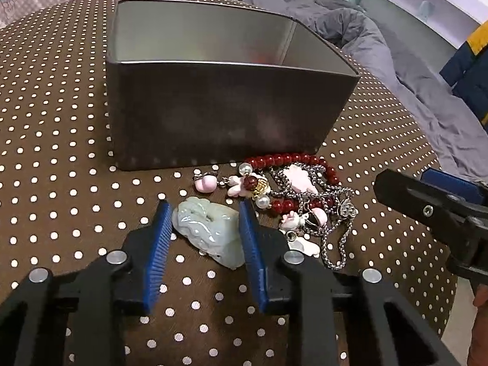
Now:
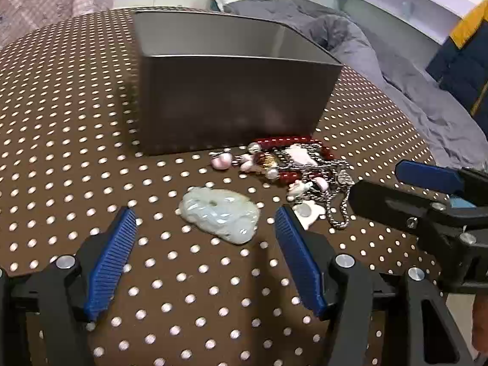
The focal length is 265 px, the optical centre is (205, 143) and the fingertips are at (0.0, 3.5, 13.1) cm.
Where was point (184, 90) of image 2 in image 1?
[161, 103]
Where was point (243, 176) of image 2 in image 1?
[229, 202]
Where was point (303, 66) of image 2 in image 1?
[311, 76]
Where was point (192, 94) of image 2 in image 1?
[172, 107]
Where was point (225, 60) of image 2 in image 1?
[214, 70]
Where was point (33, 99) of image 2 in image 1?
[12, 95]
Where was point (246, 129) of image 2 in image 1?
[240, 144]
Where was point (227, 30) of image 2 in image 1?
[229, 24]
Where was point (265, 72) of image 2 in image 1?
[266, 82]
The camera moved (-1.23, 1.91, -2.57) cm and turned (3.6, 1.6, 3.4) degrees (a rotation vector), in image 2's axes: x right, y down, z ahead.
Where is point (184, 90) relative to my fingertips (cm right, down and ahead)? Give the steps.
In image 1: (161, 103)
Lens distortion: small
Corrected for the turn = (161, 103) rotated by (-3.6, -1.6, -3.4) degrees = (152, 123)
Disparity in y = 123 - 90 = 33 px
Pixels from centre = 123 - 143 = -20 px
Depth = (focal length * move down - pixels from centre * move ahead) / disparity = (265 * 1.91 - (-20) * (-2.57)) / 33 = (506.15 - 51.4) / 33 = 454.75 / 33 = 13.8 cm
Right of the camera = (x - centre x) * depth / focal length = (184 - 205) * 13.8 / 265 = -1.1 cm
Down from the camera = (y - centre y) * depth / focal length = (90 - 143) * 13.8 / 265 = -2.8 cm
Offset = (right, down, depth) - fingertips = (-1.1, -2.8, 13.8) - (0.0, 3.5, 13.1) = (-1.1, -6.3, 0.7) cm
Is that point where the fingertips would close? no
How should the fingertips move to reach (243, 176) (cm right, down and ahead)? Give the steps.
In image 1: (229, 202)
Lens distortion: small
Corrected for the turn = (229, 202) rotated by (-3.6, -1.6, -3.4) degrees = (226, 218)
Disparity in y = 218 - 176 = 42 px
Pixels from centre = 218 - 143 = 75 px
Depth = (focal length * move down - pixels from centre * move ahead) / disparity = (265 * 1.91 - 75 * (-2.57)) / 42 = (506.15 - (-192.75)) / 42 = 698.9 / 42 = 16.6 cm
Right of the camera = (x - centre x) * depth / focal length = (243 - 205) * 16.6 / 265 = 2.4 cm
Down from the camera = (y - centre y) * depth / focal length = (176 - 143) * 16.6 / 265 = 2.1 cm
Offset = (right, down, depth) - fingertips = (2.4, 2.1, 16.6) - (0.0, 3.5, 13.1) = (2.4, -1.4, 3.5) cm
Is that point where the fingertips would close? no
